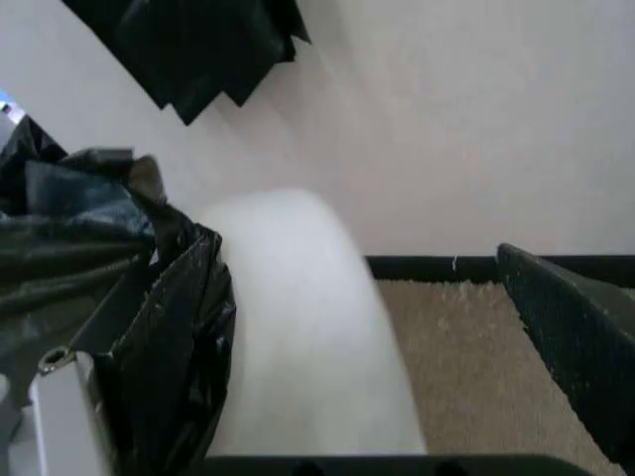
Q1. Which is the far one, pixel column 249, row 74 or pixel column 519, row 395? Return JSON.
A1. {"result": "pixel column 519, row 395"}

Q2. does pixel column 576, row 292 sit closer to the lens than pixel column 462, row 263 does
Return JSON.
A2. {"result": true}

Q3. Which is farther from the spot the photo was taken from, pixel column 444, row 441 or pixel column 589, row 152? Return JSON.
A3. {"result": "pixel column 444, row 441"}

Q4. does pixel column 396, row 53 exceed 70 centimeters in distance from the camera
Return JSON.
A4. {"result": false}

